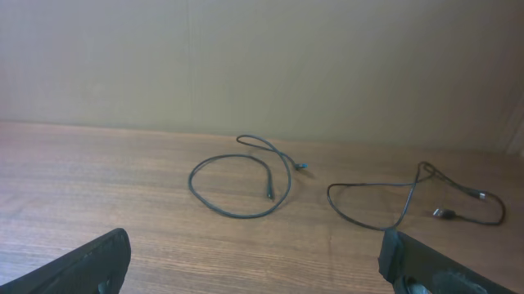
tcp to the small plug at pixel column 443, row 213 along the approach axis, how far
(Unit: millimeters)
247 millimeters ahead.
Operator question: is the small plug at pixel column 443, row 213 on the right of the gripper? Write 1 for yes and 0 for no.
1
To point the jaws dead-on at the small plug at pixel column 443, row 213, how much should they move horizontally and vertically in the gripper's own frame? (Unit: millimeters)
It's 274 millimeters right and 185 millimeters down in the gripper's frame.
